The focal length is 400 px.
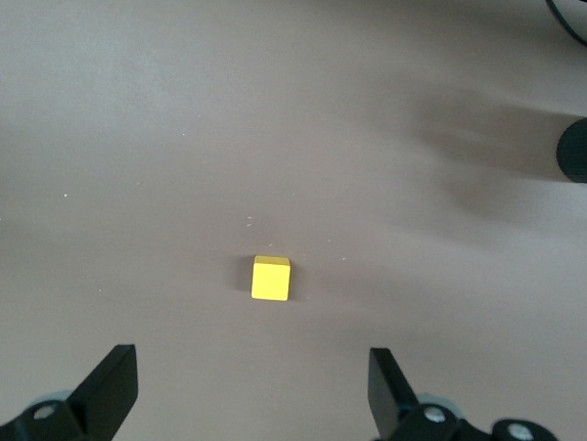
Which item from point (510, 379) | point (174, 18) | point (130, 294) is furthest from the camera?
point (510, 379)

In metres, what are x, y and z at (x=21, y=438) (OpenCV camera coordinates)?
(-0.067, 0.054, 0.096)

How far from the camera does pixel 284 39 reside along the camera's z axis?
542 millimetres

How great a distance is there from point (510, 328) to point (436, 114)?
0.35m

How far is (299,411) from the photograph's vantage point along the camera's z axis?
0.62m

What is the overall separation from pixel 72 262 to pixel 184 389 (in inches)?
10.11

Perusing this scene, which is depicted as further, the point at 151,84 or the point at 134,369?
the point at 151,84

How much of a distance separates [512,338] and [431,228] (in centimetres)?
22.2

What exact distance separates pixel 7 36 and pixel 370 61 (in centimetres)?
50.2

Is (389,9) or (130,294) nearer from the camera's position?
(389,9)

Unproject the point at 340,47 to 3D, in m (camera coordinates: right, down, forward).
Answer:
(0.064, -0.241, 0.548)

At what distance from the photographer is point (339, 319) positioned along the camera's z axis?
0.60 meters

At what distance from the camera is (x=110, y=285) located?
0.58 m

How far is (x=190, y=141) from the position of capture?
1.823ft

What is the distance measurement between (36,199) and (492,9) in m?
0.70

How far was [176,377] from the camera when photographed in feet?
1.99

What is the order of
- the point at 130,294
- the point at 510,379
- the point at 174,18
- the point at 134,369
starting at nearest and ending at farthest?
the point at 134,369, the point at 174,18, the point at 130,294, the point at 510,379

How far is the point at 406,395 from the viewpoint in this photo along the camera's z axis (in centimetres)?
11.7

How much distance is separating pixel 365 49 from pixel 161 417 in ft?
2.07

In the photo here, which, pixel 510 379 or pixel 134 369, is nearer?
pixel 134 369

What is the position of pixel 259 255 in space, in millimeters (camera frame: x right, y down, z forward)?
(-51, 51, 584)

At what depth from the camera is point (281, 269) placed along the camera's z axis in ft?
1.78

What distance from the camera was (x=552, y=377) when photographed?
2.089ft
